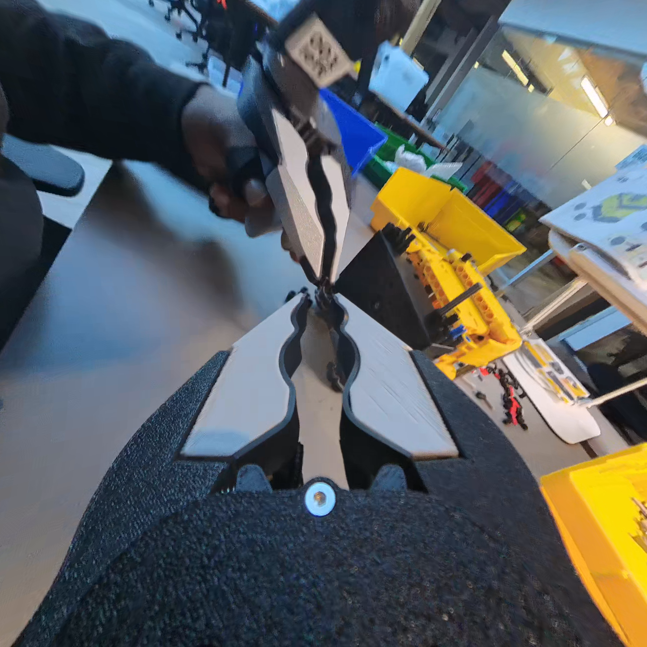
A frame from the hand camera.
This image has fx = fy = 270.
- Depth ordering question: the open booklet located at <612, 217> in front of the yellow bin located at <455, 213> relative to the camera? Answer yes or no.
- Yes
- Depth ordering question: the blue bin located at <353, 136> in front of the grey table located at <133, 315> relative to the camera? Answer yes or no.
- No
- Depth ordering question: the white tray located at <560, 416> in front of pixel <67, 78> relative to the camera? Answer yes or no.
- No
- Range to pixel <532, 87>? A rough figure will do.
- 4.10 m.
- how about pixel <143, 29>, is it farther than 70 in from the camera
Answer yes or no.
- Yes
